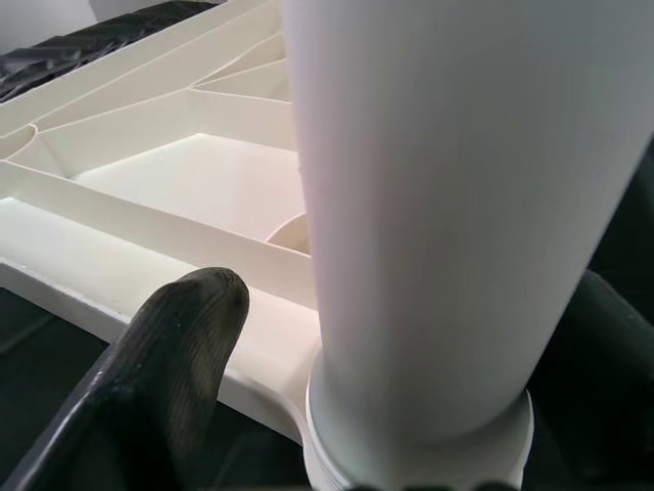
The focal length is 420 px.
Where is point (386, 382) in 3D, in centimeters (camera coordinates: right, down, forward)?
(0.9, 2.1, 6.1)

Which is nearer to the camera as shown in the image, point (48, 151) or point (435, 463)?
point (435, 463)

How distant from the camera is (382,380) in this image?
61 millimetres

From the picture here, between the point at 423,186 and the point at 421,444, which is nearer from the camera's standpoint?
the point at 423,186

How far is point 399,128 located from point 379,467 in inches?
2.29

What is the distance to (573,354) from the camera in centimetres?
6.3

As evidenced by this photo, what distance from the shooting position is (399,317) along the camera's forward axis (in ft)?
0.18

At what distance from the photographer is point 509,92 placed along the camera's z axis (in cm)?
3.9

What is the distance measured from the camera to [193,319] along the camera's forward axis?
69 mm

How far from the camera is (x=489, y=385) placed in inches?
2.39

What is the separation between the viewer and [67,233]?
0.649 feet

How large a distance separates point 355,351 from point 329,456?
0.03 meters

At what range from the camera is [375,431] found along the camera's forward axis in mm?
68

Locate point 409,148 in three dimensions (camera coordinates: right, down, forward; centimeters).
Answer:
(0.9, -1.0, 4.5)

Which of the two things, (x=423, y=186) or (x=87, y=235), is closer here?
(x=423, y=186)

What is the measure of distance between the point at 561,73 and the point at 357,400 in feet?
0.18

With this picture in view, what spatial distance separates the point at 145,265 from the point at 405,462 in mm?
142
